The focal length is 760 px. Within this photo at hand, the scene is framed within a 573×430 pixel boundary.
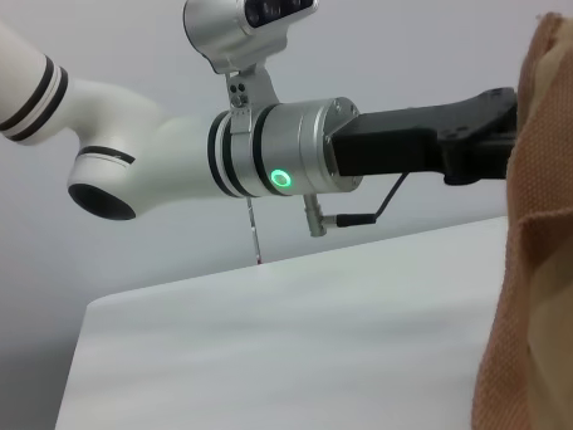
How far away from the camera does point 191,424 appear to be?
479 millimetres

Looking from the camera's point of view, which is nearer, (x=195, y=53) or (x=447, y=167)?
(x=447, y=167)

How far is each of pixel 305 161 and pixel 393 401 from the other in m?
0.159

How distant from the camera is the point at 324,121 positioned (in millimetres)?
475

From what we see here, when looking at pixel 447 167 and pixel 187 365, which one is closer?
pixel 447 167

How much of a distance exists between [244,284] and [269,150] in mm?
285

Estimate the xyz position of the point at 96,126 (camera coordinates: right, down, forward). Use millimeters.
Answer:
(-139, -65, 555)

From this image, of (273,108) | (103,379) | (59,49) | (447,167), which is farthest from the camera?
(59,49)

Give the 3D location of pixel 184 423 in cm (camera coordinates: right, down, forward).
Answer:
(-6.5, 13.1, 48.1)

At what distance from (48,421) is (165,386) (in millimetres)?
355

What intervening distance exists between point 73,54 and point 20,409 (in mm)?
381

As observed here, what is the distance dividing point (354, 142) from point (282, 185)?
2.51 inches

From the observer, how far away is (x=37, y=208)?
2.570 feet

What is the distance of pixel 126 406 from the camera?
20.38 inches

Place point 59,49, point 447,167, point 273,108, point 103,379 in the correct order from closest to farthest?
point 447,167 < point 273,108 < point 103,379 < point 59,49

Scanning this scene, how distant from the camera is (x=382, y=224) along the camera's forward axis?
2.844 ft

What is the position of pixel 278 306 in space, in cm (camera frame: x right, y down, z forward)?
(-0.7, 8.2, 67.8)

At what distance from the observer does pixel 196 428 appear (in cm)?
47.3

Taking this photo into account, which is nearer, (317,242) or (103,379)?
(103,379)

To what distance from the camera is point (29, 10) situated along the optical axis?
0.768 meters

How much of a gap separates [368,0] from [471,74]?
143mm

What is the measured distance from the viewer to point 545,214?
0.296 meters

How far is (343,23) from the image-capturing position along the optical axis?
81.8 centimetres
